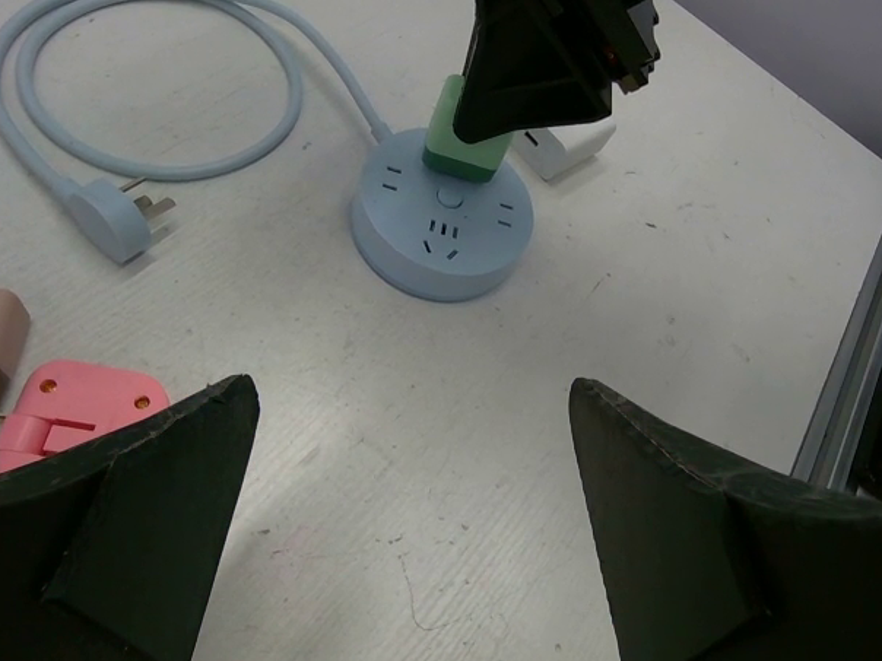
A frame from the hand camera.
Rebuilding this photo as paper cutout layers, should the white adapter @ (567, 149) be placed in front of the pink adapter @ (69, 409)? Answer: No
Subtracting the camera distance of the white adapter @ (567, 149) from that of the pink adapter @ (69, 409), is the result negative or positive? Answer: Negative
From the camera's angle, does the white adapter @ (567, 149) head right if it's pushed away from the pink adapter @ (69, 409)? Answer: Yes
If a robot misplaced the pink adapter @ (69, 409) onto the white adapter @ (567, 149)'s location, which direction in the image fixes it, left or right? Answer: Left
